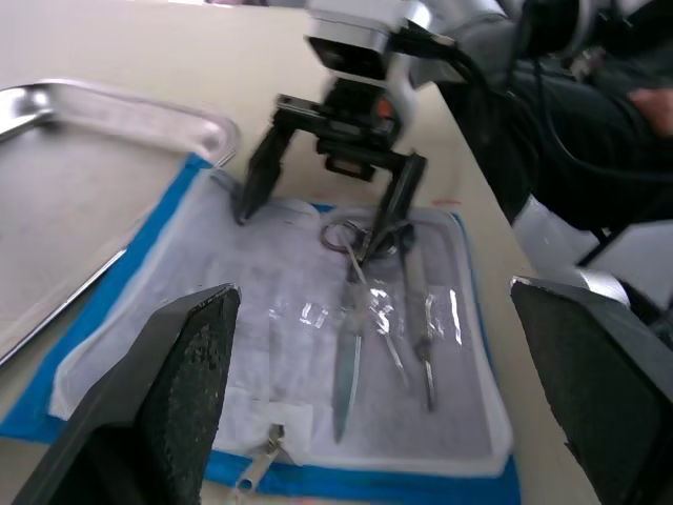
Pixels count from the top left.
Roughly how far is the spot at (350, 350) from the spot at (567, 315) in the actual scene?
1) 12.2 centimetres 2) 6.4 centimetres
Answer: 1
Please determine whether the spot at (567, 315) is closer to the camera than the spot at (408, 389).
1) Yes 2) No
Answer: 1
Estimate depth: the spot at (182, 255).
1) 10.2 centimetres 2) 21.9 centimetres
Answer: 2
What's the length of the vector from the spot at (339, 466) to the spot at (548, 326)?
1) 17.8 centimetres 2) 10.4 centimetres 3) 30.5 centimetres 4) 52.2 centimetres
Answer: 2
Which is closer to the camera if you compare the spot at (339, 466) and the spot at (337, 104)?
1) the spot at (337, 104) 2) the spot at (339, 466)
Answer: 2
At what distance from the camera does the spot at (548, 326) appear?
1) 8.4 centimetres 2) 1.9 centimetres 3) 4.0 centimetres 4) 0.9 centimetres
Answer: 1
